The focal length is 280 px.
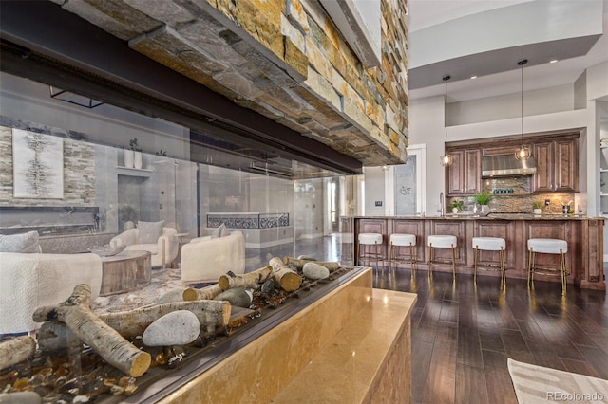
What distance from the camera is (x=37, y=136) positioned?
0.51 meters

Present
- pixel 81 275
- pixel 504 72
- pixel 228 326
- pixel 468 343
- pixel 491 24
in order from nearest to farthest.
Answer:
1. pixel 81 275
2. pixel 228 326
3. pixel 468 343
4. pixel 491 24
5. pixel 504 72

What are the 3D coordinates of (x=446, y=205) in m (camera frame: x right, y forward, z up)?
(3.48, 6.81, -0.08)

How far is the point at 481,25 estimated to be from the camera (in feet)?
13.7

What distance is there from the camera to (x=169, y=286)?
0.76 m

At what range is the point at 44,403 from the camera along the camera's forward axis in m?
0.46

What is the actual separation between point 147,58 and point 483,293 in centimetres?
447

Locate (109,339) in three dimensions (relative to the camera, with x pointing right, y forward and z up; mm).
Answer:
(-393, 566, -278)

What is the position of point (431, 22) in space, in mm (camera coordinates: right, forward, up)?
(2025, 4434, 2853)

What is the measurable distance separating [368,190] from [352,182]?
4.93 meters

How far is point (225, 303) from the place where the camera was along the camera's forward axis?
780 millimetres

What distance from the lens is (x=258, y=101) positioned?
0.81m

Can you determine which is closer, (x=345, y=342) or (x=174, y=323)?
(x=174, y=323)

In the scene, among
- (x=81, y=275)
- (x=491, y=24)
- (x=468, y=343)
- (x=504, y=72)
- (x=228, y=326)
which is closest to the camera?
(x=81, y=275)

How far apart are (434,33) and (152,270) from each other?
5377 mm

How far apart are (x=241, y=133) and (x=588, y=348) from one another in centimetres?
322

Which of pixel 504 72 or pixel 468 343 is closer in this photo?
pixel 468 343

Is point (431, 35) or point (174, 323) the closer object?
point (174, 323)

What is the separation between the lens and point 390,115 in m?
1.70

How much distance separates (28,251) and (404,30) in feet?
8.36

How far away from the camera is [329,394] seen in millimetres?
851

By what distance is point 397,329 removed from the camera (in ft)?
4.32

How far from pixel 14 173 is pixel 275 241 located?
2.97ft
